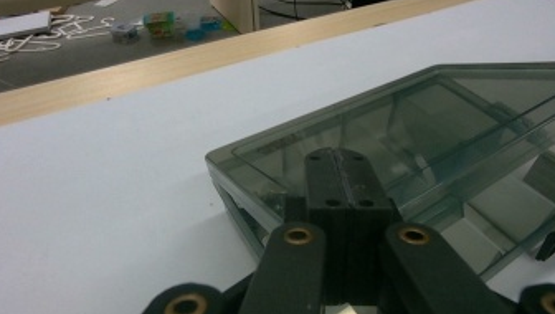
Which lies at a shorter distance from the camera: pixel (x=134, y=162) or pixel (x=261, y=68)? Pixel (x=134, y=162).
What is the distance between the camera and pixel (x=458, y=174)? 129 mm.
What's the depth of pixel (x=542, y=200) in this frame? 182 mm.
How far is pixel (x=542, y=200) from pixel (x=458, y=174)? 94 mm.
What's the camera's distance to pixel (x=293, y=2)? 2089 mm.
